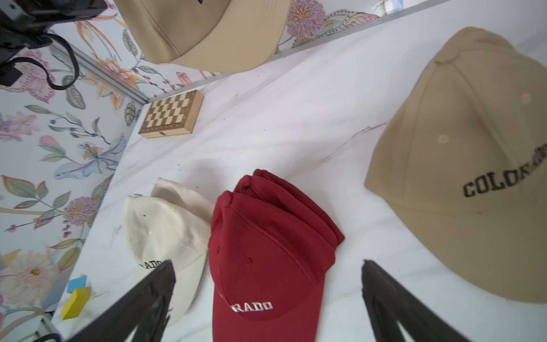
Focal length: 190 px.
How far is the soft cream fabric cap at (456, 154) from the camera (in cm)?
18.1
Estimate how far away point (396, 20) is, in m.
0.355
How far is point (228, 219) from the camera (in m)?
0.193
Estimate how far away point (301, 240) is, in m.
0.220
